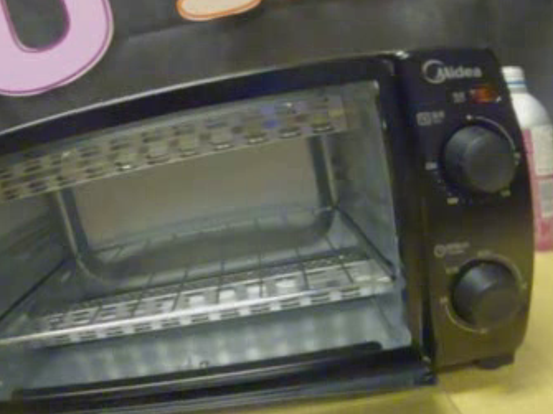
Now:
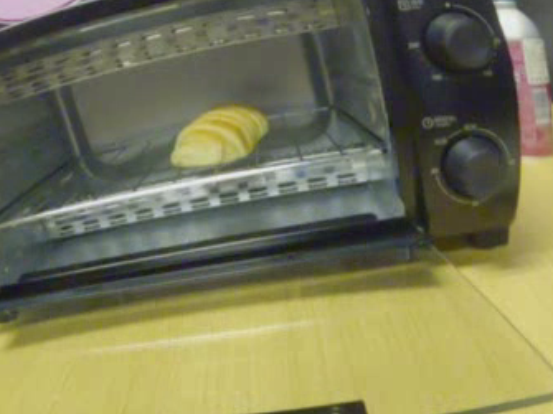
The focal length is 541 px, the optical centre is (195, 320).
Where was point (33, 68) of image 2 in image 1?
[31, 167]
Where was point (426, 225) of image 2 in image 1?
[433, 354]
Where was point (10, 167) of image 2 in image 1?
[5, 271]
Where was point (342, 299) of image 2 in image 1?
out of view
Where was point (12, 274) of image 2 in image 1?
[6, 389]
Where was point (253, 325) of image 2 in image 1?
out of view
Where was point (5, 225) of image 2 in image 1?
out of view
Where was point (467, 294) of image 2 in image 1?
out of view
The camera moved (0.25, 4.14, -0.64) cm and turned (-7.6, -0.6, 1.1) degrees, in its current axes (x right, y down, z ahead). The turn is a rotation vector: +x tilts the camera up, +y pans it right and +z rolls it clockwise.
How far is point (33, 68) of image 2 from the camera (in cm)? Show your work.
Match in image 1: (31, 167)
Lens distortion: too large to triangulate
Depth ≈ 29.0 cm
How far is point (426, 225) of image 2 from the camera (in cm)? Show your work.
Match in image 1: (433, 354)
Lens distortion: too large to triangulate
Depth ≈ 27.9 cm
